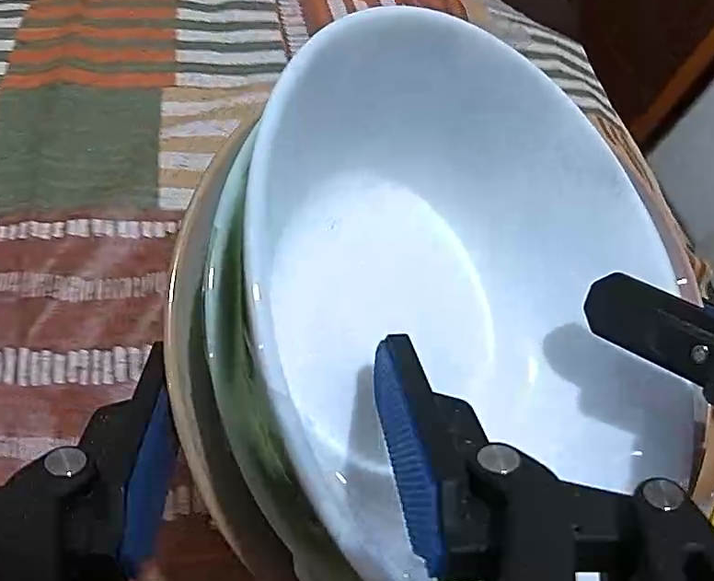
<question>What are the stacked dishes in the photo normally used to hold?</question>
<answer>Food</answer>
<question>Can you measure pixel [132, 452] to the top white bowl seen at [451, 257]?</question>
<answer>Between pixel [132, 452] and the top white bowl seen at [451, 257], the distance is 4.3 in.</answer>
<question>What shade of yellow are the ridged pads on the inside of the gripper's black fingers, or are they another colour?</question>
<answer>Blue</answer>
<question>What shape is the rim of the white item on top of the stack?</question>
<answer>Its rim is round, looking oval from this angle.</answer>
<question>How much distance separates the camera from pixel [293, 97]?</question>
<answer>In this image, the depth of pixel [293, 97] is roughly 4.1 in.</answer>
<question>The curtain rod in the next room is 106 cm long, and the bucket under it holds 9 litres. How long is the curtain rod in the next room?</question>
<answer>106 cm long</answer>
